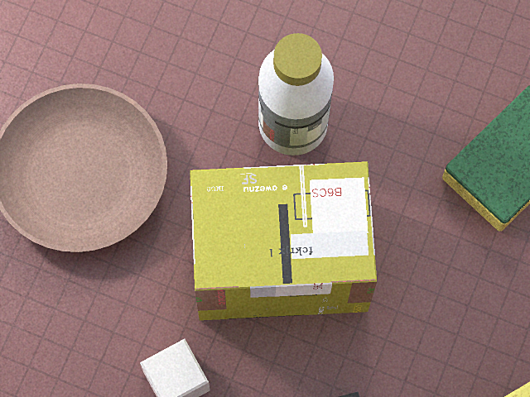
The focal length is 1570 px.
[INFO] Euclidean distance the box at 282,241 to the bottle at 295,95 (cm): 9
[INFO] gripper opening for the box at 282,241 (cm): 11
